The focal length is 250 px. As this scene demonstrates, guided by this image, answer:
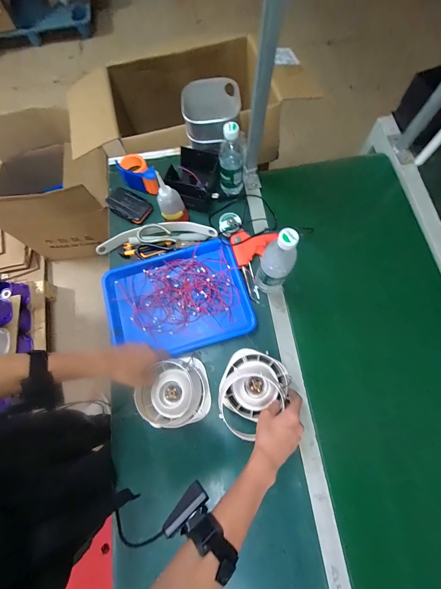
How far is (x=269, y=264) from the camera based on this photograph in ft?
1.66

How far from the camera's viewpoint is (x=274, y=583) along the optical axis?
0.46 meters

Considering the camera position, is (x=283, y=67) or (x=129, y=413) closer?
(x=129, y=413)

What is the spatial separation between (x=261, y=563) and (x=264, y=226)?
0.71 m

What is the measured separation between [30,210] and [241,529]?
125.6 centimetres

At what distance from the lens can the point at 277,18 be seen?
408mm

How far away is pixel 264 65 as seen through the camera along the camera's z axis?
468 mm

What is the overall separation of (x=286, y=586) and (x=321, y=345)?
62.2cm

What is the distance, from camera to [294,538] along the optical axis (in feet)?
1.57

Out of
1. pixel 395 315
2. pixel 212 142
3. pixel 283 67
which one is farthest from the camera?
pixel 283 67

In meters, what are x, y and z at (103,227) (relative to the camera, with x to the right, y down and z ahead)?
(-0.563, -0.325, 1.214)

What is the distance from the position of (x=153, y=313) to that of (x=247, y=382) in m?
0.28

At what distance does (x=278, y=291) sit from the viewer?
62.1 cm

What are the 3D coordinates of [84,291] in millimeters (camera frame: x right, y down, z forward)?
(-803, -19, 1491)

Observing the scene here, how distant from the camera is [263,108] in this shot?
55.3cm

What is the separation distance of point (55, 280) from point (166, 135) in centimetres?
109.3

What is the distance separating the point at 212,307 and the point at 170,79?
0.99 metres

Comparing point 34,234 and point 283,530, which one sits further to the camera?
point 34,234

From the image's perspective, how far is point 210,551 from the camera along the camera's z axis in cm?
30.5

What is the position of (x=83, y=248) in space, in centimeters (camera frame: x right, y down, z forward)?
(-74.1, -25.1, 136.3)

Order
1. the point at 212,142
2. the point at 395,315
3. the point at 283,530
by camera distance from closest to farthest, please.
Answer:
the point at 283,530 → the point at 212,142 → the point at 395,315

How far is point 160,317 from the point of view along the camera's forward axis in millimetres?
612

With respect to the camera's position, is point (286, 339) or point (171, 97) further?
point (171, 97)
